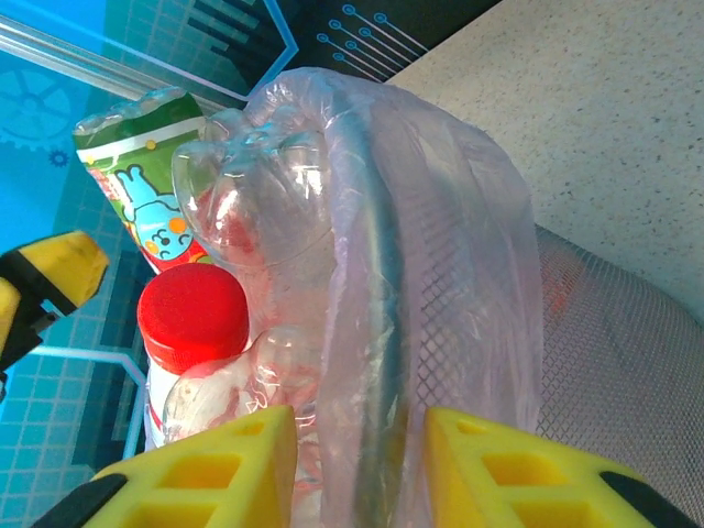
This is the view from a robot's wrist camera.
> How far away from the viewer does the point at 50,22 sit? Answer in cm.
69.0
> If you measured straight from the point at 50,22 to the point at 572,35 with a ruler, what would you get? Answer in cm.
77.6
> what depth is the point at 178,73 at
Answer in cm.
77.9
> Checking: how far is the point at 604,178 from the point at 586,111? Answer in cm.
7.1
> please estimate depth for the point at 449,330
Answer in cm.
10.2
